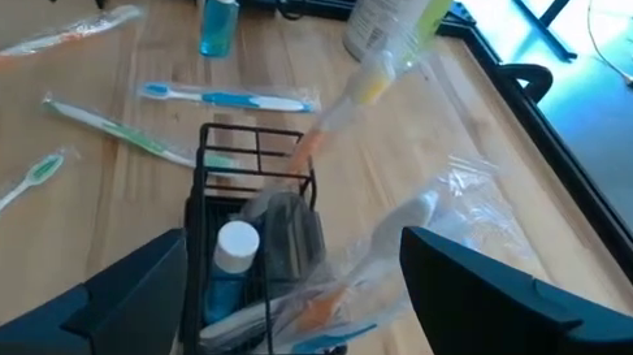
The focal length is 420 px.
Input: Would turning the camera left swing it toward or away from the small blue bottle at pixel (220, 7)?
Output: toward
Input: Which side edge of the image, right or left, would the small blue bottle at pixel (220, 7) reach first if pushed sideways along the shortest route out?
Output: left
